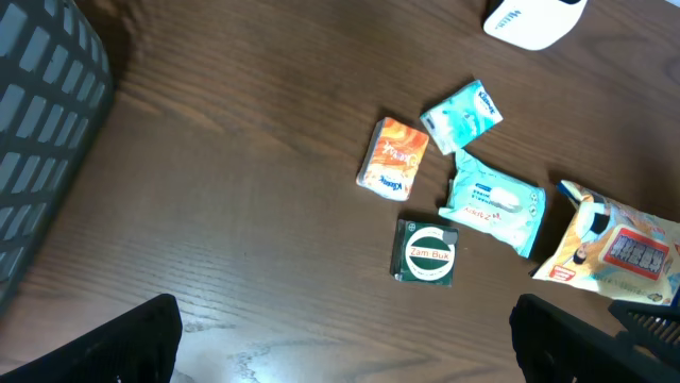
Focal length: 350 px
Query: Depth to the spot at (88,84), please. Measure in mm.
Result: 263 mm
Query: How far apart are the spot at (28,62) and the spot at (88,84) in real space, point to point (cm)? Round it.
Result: 8 cm
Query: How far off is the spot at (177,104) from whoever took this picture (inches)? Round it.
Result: 13 in
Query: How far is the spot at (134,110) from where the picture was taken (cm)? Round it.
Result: 32 cm
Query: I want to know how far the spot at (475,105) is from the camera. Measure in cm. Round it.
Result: 37 cm
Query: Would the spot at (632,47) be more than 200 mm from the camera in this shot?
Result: yes
